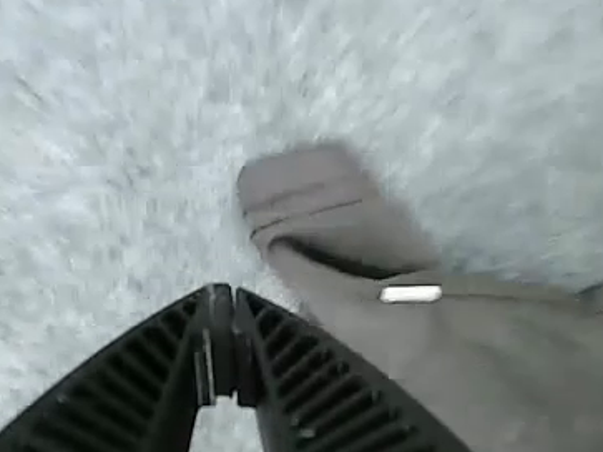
depth reading for the small white tag at (411, 289) ... 231 mm
lens-to-spot at (88, 281) distance ... 241 mm
the small white tag at (411, 289) to the spot at (597, 261) straight line ... 64 mm
